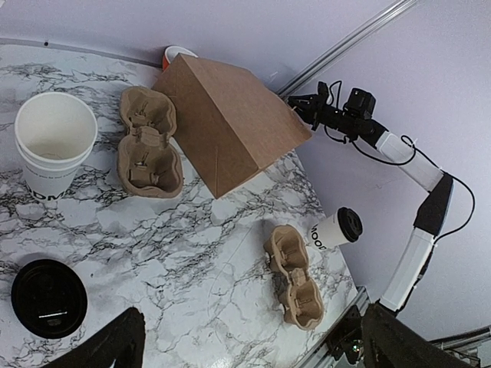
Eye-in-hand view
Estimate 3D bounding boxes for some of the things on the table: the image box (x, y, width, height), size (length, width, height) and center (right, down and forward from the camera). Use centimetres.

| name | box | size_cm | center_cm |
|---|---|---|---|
| cardboard cup holder | [117, 87, 66, 112] | [20.9, 10.1, 4.8] | [-16.6, -6.6, 39.7] |

